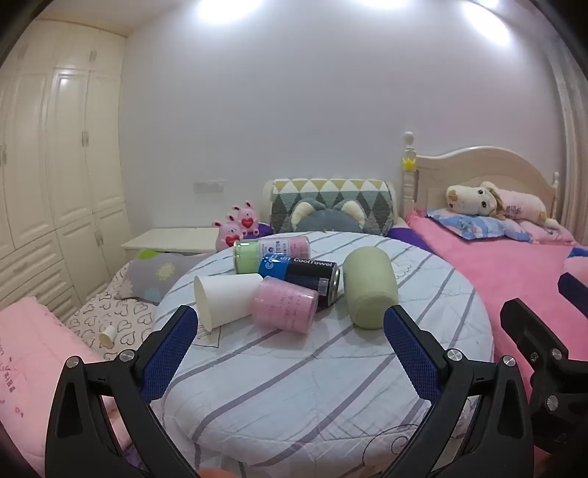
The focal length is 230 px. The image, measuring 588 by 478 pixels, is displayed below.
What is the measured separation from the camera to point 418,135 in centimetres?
109.3

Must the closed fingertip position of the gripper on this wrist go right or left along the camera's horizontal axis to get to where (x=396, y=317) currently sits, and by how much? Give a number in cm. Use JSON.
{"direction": "right", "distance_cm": 5.1}

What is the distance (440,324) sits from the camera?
0.237 m

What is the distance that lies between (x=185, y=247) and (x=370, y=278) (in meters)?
1.212

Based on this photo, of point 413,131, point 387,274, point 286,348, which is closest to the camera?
point 286,348

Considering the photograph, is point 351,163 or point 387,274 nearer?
point 387,274

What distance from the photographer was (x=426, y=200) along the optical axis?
1195 mm

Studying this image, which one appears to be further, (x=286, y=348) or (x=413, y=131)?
(x=413, y=131)

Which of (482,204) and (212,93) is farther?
(212,93)

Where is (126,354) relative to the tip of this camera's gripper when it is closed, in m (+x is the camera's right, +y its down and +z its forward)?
(-0.061, 0.007, -0.069)

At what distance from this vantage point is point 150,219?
167.0 centimetres

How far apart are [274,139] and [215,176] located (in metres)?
0.475

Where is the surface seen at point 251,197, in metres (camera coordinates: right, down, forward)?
(-0.239, -0.287, 1.436)

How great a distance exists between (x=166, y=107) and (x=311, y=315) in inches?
70.00

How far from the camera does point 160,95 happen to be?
4.130 feet

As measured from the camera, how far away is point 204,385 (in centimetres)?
18.6

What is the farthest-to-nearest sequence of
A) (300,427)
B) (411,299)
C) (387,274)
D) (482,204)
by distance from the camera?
(482,204) → (411,299) → (387,274) → (300,427)

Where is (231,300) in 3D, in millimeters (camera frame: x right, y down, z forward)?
(-70, 72, 263)

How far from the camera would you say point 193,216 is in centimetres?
157.4

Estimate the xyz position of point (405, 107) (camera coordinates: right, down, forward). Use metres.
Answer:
(0.698, -0.800, 1.046)

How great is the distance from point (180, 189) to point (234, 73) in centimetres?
91.5

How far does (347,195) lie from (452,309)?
95.9cm

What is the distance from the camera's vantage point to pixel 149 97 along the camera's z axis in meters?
1.274

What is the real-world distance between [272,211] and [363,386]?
3.580ft

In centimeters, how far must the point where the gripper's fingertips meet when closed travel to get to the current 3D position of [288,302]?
12.4

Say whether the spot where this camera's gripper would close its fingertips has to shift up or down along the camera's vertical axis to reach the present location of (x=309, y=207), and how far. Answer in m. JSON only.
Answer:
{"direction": "up", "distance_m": 0.203}

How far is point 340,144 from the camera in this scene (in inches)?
47.82
